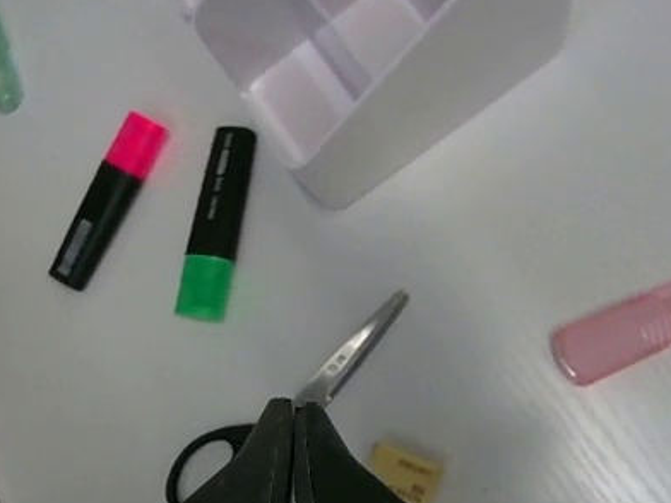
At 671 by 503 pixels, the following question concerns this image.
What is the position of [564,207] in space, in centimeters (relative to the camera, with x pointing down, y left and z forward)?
(-1.9, -10.5, 31.8)

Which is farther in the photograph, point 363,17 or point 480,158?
point 363,17

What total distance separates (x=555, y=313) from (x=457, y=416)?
0.064 meters

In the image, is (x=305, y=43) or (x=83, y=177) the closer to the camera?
(x=305, y=43)

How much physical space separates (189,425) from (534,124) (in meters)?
0.227

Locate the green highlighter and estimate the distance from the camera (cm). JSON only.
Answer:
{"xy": [213, 224], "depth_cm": 34.9}

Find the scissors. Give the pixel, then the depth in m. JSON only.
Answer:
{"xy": [353, 348], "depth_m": 0.327}

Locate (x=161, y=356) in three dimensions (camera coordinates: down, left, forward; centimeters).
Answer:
(5.6, 9.3, 35.4)

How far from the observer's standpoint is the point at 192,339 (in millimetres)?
352

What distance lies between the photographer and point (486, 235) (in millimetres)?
325

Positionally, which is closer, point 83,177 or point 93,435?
point 93,435

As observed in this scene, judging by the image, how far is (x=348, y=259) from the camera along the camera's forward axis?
0.340 meters

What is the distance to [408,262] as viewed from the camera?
33.2 centimetres

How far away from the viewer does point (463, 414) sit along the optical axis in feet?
1.004

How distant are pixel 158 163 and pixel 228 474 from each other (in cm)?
31.0

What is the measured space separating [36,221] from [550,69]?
296 millimetres

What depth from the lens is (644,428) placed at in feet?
0.935

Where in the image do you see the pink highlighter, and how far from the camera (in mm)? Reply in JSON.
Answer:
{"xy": [108, 201], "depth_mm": 370}

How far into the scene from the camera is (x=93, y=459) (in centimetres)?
34.9

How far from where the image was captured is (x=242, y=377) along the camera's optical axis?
0.339 m
